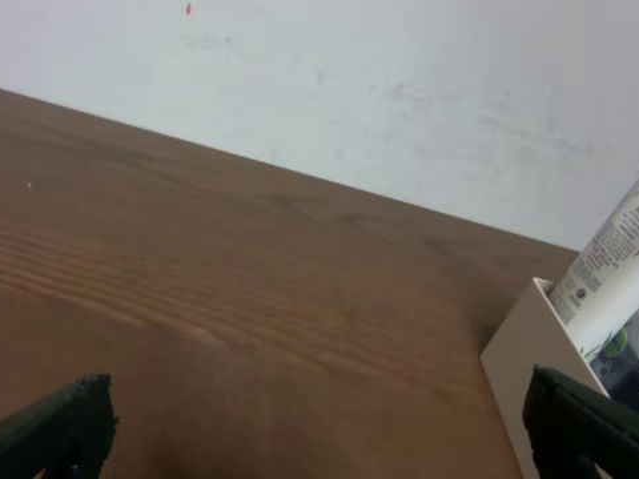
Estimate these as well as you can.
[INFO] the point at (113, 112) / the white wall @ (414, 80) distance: 16.0 inches
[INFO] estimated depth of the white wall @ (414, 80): 21.5 inches
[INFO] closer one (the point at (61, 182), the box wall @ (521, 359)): the box wall @ (521, 359)
